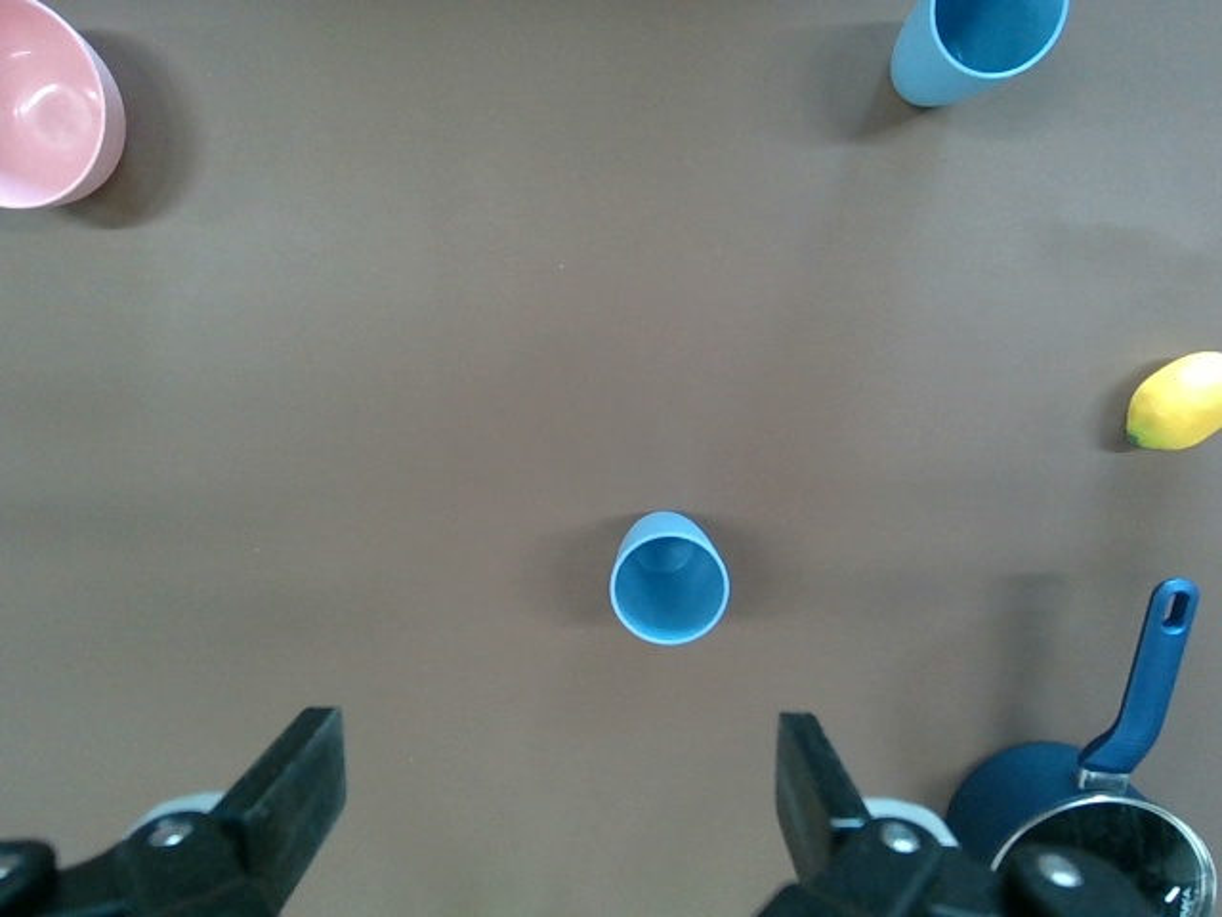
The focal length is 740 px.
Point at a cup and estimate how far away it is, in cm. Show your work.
Pixel: (969, 29)
Opposite edges: (892, 53), (1045, 53)
Span in the image = 1045 - 892 = 153 px
True span: about 9.7 cm
Depth = focal length * true span / span in the image = 740 * 9.7 / 153 = 46.9 cm
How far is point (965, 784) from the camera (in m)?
0.619
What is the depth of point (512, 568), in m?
0.596
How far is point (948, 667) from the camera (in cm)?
60.4
